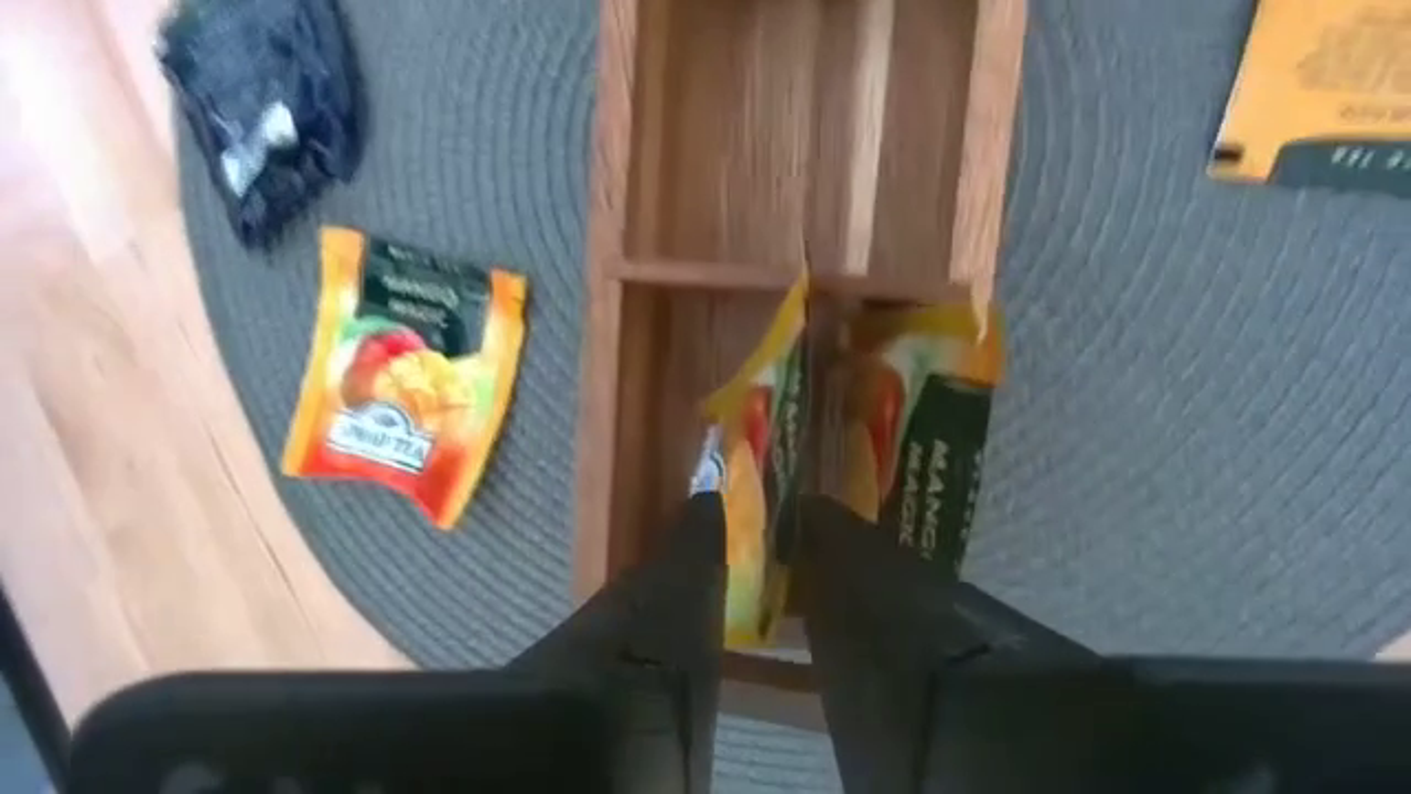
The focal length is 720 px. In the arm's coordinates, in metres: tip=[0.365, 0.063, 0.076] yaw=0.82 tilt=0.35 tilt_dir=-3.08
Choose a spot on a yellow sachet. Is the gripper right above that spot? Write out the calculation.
Yellow sachet: pixel (761, 477)
Spot straight below the gripper: (768, 523)
Offset right in the picture ≈ -0.001 m
Offset up in the picture ≈ 0.007 m
Picture right, in the arm's axes = (cos(yaw), sin(yaw)) = (cos(0.82), sin(0.82)) = (0.682, 0.731)
Picture up, in the arm's axes = (-sin(yaw), cos(yaw)) = (-0.731, 0.682)
Move = offset right · picture right + offset up · picture up = -0.001 · (0.682, 0.731) + 0.007 · (-0.731, 0.682) = (-0.006, 0.004) m
New position = tip + move = (0.365, 0.063) + (-0.006, 0.004) = (0.359, 0.067) m
Length of the move = √((-0.006)² + 0.004²) = 0.007 m
Lined up (within 0.02 m)? 0.007 < 0.02, so yes
